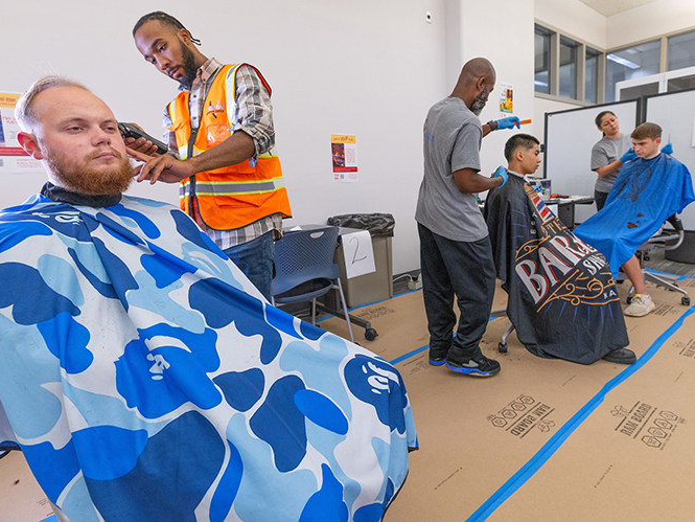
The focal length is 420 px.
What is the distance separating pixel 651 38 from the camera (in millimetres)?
5524

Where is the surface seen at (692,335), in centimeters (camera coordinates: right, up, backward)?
(196, -42, -228)

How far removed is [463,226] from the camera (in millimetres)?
1788

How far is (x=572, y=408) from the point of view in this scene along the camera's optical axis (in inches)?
66.6

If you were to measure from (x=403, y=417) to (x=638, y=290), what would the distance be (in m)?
2.57

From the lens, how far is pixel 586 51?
231 inches

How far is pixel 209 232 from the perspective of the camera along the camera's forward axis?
1343 millimetres

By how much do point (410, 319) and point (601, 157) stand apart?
2350 millimetres

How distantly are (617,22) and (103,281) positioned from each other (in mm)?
7503

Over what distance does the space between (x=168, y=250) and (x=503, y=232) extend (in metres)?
1.67

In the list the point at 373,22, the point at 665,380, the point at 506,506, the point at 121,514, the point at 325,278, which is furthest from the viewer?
the point at 373,22

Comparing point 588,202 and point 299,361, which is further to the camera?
point 588,202

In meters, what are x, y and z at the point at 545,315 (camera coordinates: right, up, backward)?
(1.03, -0.28, -2.12)

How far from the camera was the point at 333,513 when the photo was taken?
2.30 ft

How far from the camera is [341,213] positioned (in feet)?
11.0

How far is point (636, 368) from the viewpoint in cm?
197

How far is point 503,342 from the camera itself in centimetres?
226

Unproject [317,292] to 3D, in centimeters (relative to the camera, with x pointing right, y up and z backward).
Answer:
(-16, -17, -229)

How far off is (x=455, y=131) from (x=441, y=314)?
863 mm

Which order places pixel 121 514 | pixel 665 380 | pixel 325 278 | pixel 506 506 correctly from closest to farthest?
pixel 121 514
pixel 506 506
pixel 665 380
pixel 325 278

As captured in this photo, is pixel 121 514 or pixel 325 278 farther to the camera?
pixel 325 278

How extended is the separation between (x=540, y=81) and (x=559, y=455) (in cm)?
536
